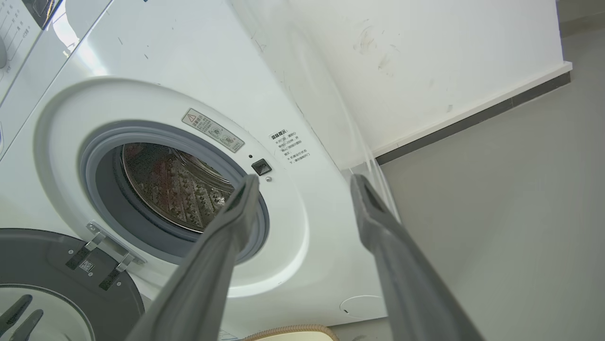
Q: I'd like to know the distance between the spot at (415, 213) and the washing machine at (166, 70). Report lengths in millimetres. (Use "null" if it's out of view.)
A: about 722 mm
Q: How far from the camera would you say the spot at (475, 169) is (millimetres)?
A: about 694 mm
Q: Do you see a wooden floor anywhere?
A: no
